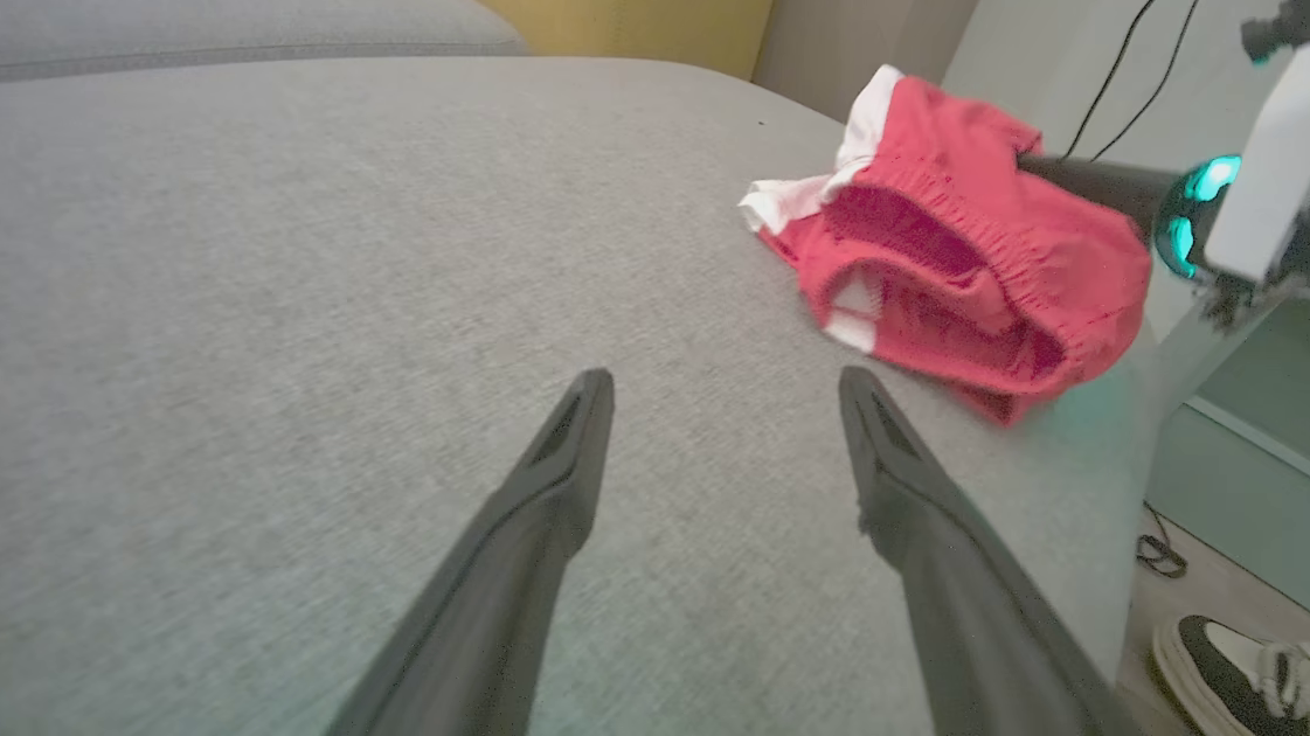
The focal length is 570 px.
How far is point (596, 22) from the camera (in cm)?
62.6
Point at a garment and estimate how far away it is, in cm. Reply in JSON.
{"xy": [972, 272], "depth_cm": 21.4}
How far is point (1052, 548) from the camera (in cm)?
18.7
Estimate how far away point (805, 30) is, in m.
0.788
